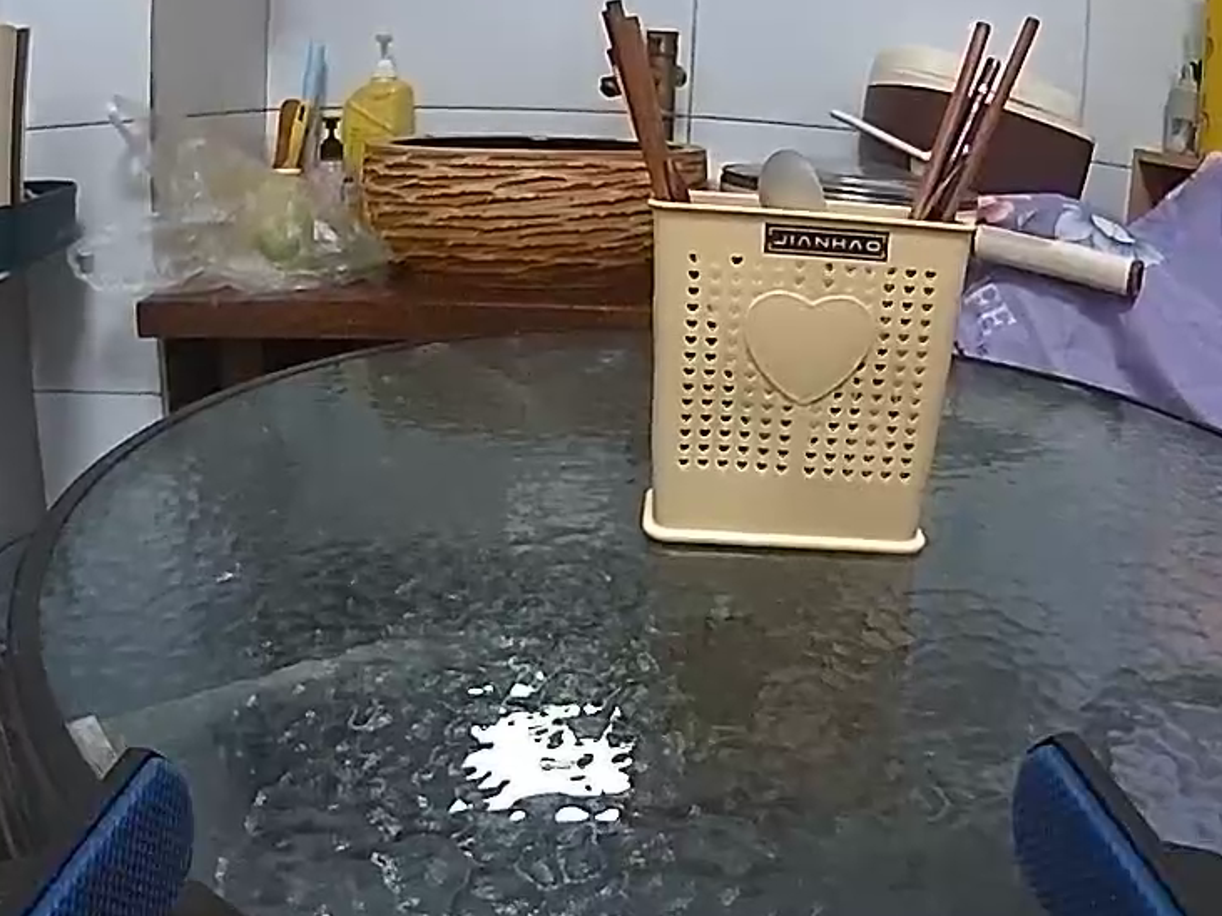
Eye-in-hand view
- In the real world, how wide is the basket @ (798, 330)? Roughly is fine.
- 0.13m.
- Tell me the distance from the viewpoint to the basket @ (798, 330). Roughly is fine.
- 0.44m.
